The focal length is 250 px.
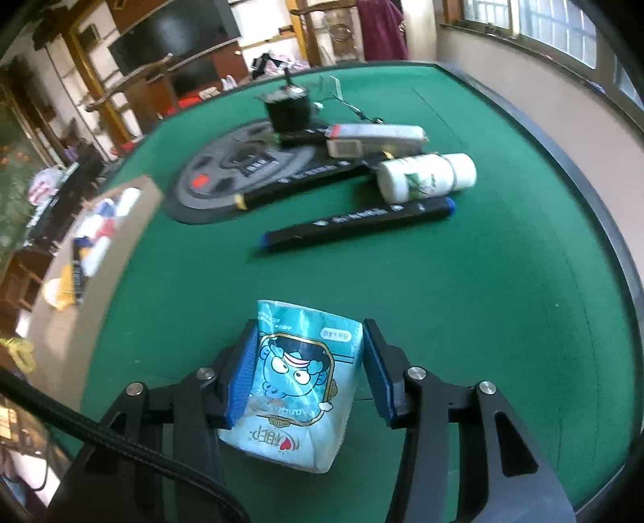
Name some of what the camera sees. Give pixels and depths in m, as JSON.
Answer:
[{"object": "blue-capped marker", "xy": [358, 221], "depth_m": 0.171}, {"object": "teal tissue pack", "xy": [300, 382], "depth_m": 0.093}, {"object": "grey disc", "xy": [209, 181], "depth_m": 0.271}, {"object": "black motor", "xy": [288, 111], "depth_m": 0.251}, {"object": "white bottle", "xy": [427, 177], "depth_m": 0.159}]

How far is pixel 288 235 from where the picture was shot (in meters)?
0.179

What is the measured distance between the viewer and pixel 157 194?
281 millimetres

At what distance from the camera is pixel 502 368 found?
10.3 cm

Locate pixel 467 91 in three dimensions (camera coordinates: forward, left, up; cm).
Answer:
(30.8, -29.5, 32.5)

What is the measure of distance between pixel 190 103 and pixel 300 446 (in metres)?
2.487

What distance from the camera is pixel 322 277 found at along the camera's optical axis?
0.550ft

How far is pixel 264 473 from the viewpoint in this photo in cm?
10.4

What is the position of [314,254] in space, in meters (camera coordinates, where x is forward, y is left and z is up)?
(0.180, -0.004, 0.008)

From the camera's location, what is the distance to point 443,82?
34.2 centimetres

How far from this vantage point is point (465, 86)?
1.053 feet

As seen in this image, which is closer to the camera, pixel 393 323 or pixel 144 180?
pixel 393 323

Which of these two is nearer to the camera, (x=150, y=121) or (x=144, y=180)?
(x=144, y=180)

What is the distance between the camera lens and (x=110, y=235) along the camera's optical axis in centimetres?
23.1

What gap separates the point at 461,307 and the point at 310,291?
0.099 m

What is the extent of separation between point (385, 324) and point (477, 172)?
17.9 centimetres

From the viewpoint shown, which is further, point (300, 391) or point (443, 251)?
point (443, 251)

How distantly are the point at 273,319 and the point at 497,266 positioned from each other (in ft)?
0.501
